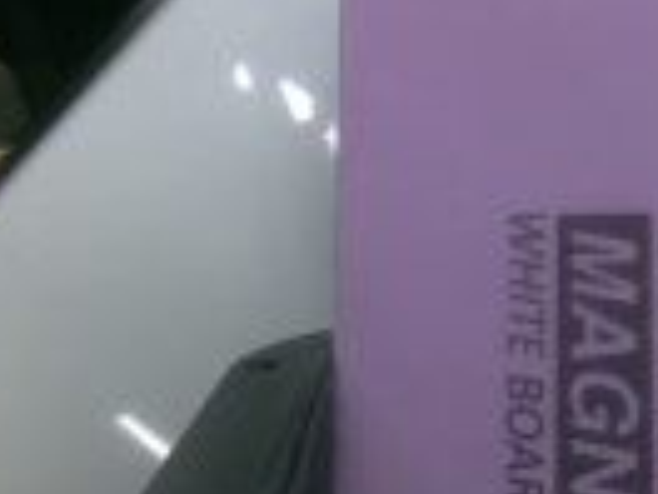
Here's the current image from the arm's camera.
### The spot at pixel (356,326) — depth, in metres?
0.097

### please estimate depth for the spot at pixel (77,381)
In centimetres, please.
13.2

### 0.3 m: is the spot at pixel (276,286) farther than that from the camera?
No.

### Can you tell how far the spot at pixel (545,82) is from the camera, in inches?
3.7

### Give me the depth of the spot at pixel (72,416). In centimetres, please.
13.1

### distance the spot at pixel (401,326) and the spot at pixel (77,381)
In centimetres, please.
5.2

